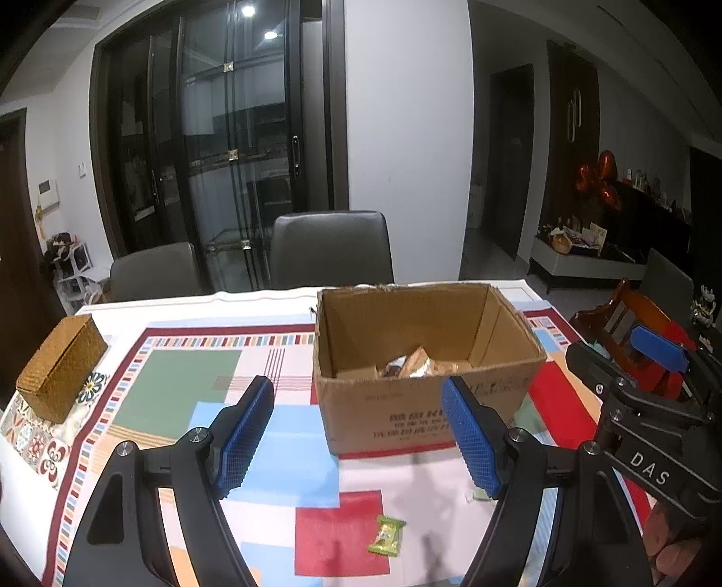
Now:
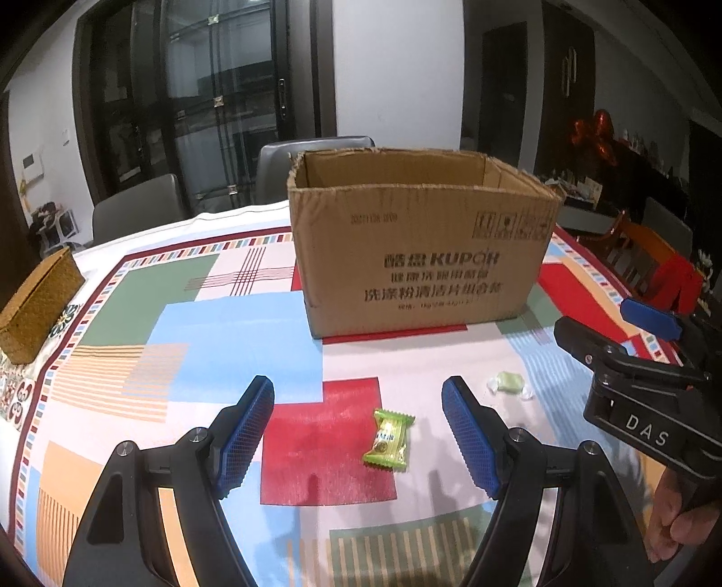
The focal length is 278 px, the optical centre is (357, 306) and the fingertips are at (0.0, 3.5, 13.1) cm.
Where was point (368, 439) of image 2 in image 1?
[371, 535]
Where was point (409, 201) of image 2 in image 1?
[412, 385]
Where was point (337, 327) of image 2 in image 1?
[350, 449]
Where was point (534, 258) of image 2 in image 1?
[517, 397]
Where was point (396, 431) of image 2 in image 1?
[392, 531]
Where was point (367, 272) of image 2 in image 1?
[376, 423]
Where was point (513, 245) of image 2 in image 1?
[498, 396]
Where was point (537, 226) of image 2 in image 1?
[520, 381]
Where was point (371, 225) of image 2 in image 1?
[381, 400]
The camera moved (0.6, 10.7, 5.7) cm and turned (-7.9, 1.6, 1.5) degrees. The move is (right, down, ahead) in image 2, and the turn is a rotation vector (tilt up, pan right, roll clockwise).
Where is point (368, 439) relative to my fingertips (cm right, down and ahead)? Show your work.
Match in image 1: (371, 535)
Lens distortion: too large to triangulate
Estimated depth ≈ 19.3 cm
Right of the camera ≈ 0.8 cm
Down from the camera ≈ 10.0 cm
From the fingertips = (right, down, depth) − fingertips = (0.8, 10.0, 19.3) − (0.0, 3.5, 13.1) = (0.8, 6.5, 6.2) cm
Between the fingers? no
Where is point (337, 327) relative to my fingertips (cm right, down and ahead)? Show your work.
Match in image 1: (350, 449)
Lens distortion: too large to triangulate
Estimated depth ≈ 25.9 cm
Right of the camera = (x − centre x) × depth / focal length = (337 − 357) × 25.9 / 278 = -1.9 cm
Down from the camera = (y − centre y) × depth / focal length = (327 − 306) × 25.9 / 278 = 2.0 cm
From the fingertips = (right, down, depth) − fingertips = (-1.9, 2.0, 25.9) − (0.0, 3.5, 13.1) = (-1.9, -1.5, 12.8) cm
Between the fingers? no
